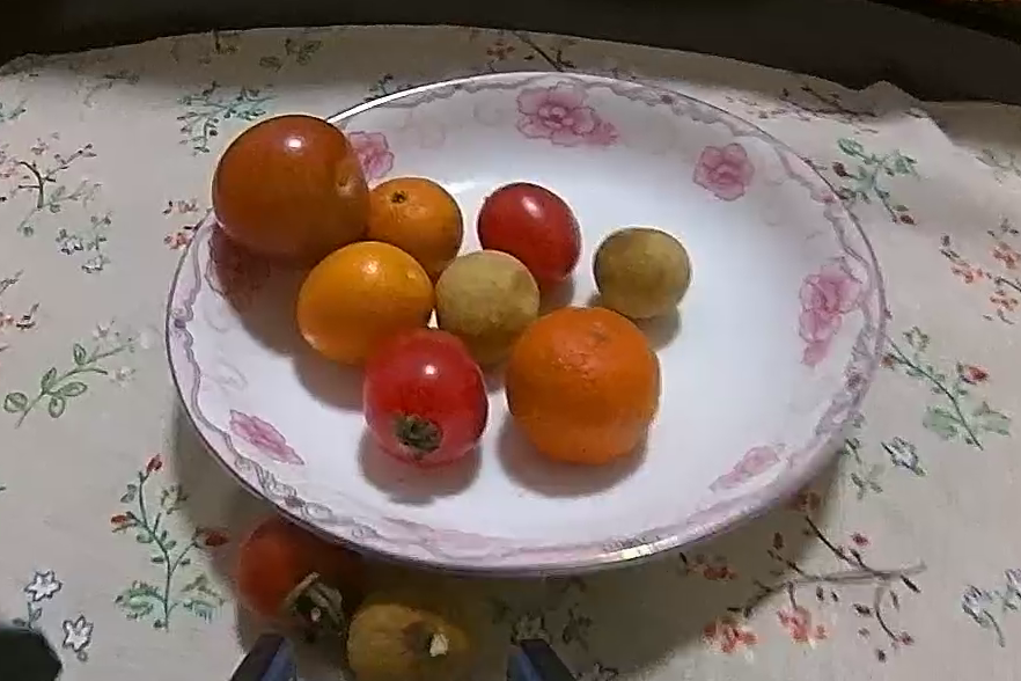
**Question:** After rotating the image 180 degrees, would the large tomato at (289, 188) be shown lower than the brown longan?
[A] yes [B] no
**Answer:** A

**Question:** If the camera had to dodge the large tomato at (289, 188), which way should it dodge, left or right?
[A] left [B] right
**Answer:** B

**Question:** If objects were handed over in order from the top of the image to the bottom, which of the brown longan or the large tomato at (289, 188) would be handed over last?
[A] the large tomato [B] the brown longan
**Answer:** B

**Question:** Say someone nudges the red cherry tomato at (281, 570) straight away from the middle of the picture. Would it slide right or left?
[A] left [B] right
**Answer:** A

